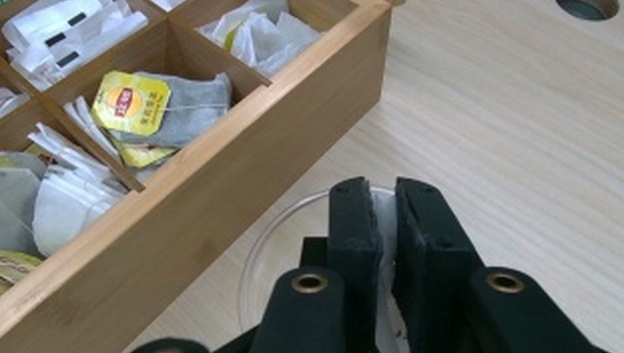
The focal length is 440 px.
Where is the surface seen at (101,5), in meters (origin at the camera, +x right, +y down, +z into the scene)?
(-0.117, -0.096, 0.252)

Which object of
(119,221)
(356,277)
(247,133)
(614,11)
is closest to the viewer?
(356,277)

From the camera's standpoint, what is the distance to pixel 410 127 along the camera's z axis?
274mm

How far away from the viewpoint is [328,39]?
0.689 ft

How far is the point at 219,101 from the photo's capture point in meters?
0.210

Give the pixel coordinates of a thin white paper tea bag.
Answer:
[380,285]

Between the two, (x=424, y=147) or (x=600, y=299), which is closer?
(x=600, y=299)

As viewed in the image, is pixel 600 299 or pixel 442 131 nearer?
pixel 600 299

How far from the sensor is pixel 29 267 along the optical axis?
6.98 inches

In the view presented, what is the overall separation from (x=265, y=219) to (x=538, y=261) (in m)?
0.149

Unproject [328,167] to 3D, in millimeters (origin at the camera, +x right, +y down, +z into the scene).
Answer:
(10, -5, 261)

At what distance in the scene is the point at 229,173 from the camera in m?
0.197

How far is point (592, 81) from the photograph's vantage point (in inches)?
11.32

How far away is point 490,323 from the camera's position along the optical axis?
0.060 m

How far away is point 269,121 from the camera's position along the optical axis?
0.646 ft

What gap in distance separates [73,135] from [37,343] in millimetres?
86

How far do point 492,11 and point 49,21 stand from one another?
0.295m

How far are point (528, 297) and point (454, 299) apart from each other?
1.4 cm
